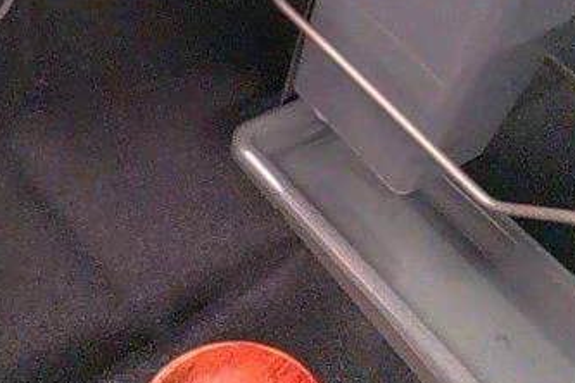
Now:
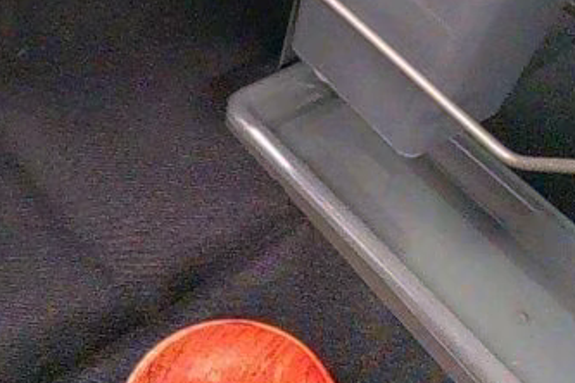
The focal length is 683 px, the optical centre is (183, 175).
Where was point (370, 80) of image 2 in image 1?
[365, 122]
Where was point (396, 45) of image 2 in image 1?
[389, 93]
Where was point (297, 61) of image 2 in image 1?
[298, 98]
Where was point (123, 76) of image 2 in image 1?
[134, 107]
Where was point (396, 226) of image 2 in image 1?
[387, 256]
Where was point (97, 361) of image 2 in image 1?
[107, 378]
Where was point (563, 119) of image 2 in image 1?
[546, 157]
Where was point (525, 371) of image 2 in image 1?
out of view
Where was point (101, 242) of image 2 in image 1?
[112, 264]
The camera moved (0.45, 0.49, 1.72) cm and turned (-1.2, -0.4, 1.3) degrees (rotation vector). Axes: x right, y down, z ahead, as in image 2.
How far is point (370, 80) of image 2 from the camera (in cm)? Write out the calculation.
In image 1: (365, 122)
Lens distortion: small
With the camera's turn undone = (365, 122) rotated by (1.2, 0.4, -1.3) degrees = (369, 103)
Parallax in y = 103 - 80 = 23 px
Pixels from centre = 103 - 175 = -72 px
Depth = (focal length × move down - pixels from centre × move ahead) / parallax = (683 × 0.49 - (-72) × 1.72) / 23 = (334.67 - (-123.84)) / 23 = 458.51 / 23 = 19.9 cm
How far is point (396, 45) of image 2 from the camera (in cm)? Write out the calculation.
In image 1: (389, 93)
Lens distortion: small
With the camera's turn undone = (389, 93) rotated by (1.2, 0.4, -1.3) degrees = (393, 74)
Parallax in y = 74 - 45 = 29 px
Pixels from centre = 74 - 175 = -101 px
Depth = (focal length × move down - pixels from centre × move ahead) / parallax = (683 × 0.49 - (-101) × 1.72) / 29 = (334.67 - (-173.72)) / 29 = 508.39 / 29 = 17.5 cm
